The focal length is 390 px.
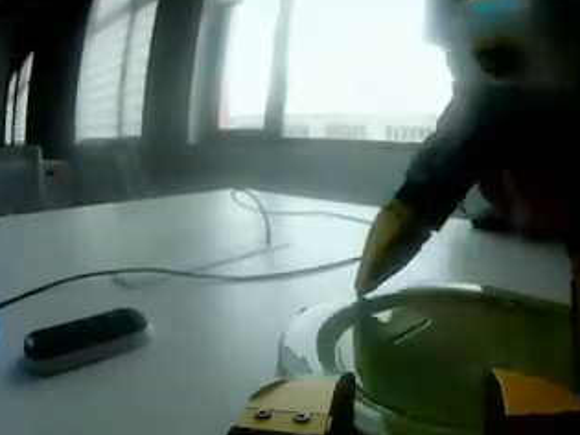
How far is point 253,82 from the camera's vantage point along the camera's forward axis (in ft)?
6.664

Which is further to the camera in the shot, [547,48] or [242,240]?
[242,240]

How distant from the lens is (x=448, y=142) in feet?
0.651

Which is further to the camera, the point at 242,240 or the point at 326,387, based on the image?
the point at 242,240

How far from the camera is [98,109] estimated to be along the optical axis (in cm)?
335.1

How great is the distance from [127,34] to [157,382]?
348.4cm

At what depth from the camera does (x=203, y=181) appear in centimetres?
232.8

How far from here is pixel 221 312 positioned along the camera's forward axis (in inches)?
14.73

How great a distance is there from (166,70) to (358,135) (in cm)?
162.8

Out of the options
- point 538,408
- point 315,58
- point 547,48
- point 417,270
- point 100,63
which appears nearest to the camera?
point 538,408

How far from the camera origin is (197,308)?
381 millimetres

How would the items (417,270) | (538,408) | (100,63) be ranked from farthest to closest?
(100,63) > (417,270) > (538,408)

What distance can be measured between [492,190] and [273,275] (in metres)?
0.336

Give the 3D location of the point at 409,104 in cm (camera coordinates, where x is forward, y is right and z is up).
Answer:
(146.0, 46.3, 45.8)

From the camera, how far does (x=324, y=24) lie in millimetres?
1689

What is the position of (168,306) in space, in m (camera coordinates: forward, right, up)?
(0.382, -0.130, -0.088)

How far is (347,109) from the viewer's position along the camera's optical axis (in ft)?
5.433

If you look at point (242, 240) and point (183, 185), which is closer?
point (242, 240)

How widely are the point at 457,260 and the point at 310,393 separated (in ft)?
1.667

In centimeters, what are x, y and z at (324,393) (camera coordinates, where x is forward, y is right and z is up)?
(9.9, 0.7, -4.8)

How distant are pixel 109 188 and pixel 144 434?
10.613 ft

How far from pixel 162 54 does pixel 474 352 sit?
2877 mm

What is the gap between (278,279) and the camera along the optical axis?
473 mm
